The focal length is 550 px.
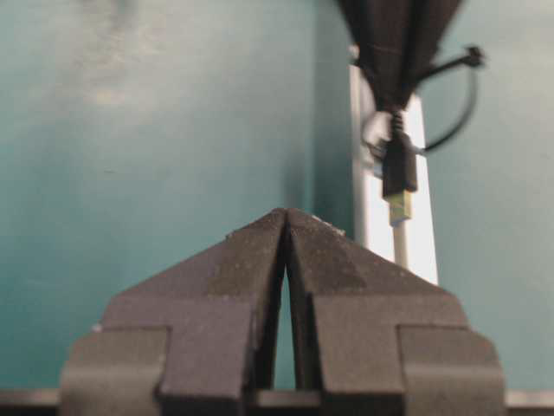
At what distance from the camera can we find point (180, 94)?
0.309 metres

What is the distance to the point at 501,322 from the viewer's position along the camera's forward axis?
259 millimetres

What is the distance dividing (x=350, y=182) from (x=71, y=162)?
14.5 centimetres

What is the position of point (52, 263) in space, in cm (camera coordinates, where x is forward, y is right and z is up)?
(26.0, -10.2, -2.8)

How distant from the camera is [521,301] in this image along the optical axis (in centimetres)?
26.4

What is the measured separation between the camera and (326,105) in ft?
1.019

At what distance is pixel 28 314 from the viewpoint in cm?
24.9

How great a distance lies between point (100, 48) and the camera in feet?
1.051

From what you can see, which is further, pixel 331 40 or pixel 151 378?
pixel 331 40

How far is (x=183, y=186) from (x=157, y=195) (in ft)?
0.045

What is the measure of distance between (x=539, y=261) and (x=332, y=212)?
0.106 m

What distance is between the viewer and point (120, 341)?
0.071 m

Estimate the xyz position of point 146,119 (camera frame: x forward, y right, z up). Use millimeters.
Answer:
(300, -65, 46)

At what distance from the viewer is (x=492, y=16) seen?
0.347 m

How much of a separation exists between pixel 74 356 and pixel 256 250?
4.6cm

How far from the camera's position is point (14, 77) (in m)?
0.308

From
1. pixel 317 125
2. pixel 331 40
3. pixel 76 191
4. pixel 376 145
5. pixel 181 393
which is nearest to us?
pixel 181 393

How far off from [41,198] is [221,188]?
9.0 centimetres

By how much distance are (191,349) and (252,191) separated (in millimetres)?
214

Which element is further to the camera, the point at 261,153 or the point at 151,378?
the point at 261,153

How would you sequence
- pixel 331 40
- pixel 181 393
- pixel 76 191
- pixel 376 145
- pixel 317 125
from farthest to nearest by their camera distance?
pixel 331 40 > pixel 317 125 > pixel 76 191 > pixel 376 145 > pixel 181 393

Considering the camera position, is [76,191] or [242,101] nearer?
[76,191]

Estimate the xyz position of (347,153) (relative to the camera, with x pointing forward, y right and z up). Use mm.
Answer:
(297, 43, 27)
